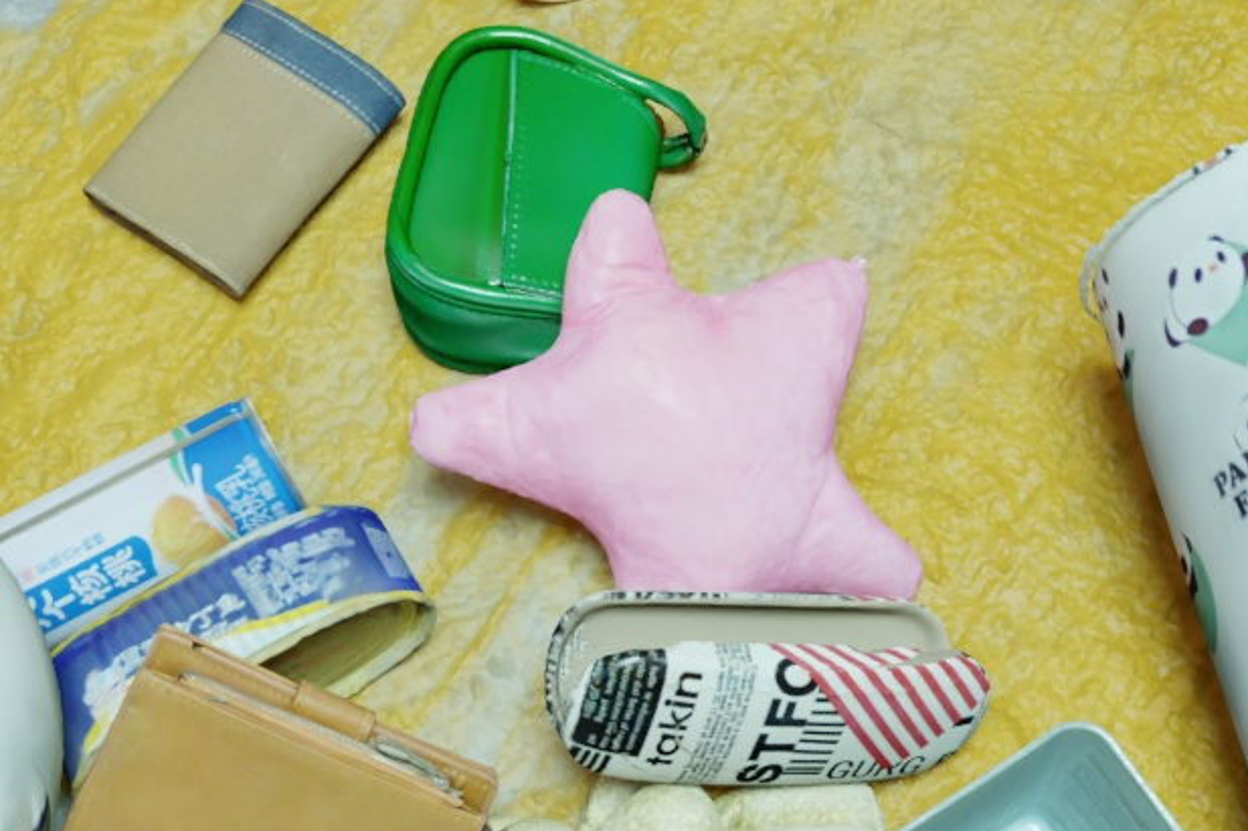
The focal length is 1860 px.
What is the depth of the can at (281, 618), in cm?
69.4
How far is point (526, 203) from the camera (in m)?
0.72
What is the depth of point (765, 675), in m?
0.65
